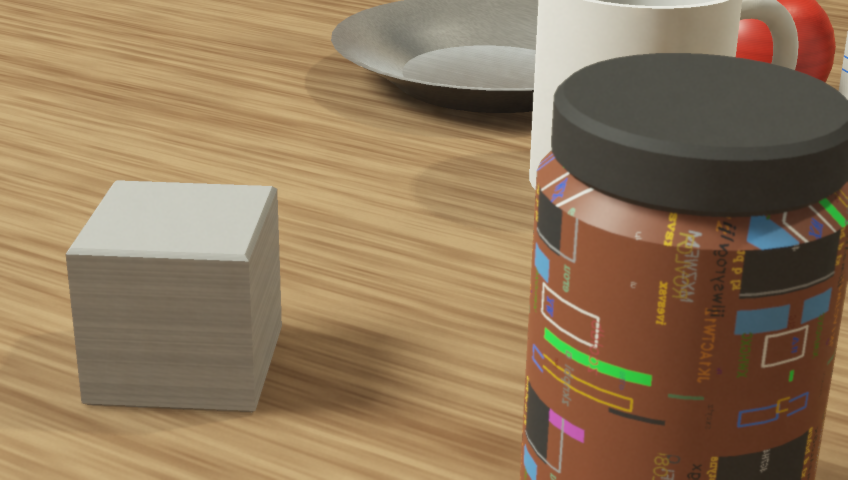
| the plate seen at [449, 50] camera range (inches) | 27 |
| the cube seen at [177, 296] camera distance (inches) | 15 |
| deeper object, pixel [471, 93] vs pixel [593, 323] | pixel [471, 93] |
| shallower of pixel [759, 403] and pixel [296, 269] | pixel [759, 403] |
